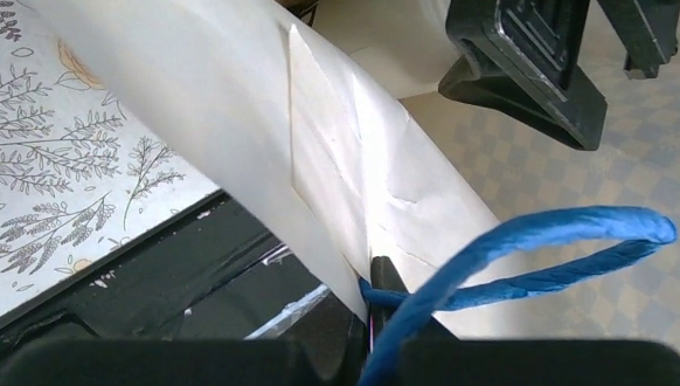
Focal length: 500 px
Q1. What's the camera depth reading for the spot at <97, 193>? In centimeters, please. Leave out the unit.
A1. 32.3

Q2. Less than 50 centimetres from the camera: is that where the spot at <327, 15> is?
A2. Yes

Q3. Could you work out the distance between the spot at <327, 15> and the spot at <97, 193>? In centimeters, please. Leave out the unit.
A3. 17.9

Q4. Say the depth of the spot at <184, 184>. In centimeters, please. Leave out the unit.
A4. 34.8

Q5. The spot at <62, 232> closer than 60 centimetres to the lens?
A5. Yes

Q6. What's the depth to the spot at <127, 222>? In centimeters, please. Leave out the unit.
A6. 34.0

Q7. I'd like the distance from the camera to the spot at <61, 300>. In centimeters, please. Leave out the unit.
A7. 34.0

